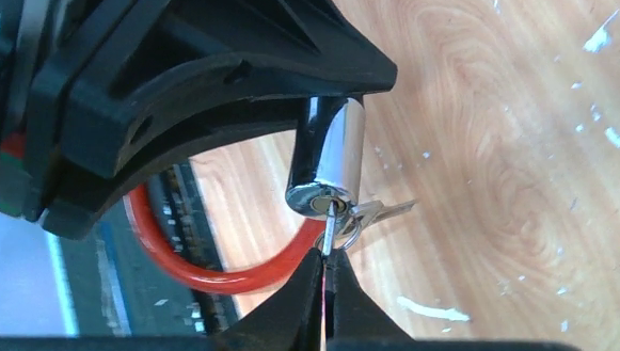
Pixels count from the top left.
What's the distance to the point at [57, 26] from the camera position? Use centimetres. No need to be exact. 9 cm
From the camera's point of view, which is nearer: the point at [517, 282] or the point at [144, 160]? the point at [144, 160]
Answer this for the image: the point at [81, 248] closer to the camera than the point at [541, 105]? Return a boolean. false
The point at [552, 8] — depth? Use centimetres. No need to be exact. 20 cm
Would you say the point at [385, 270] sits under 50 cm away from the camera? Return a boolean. true
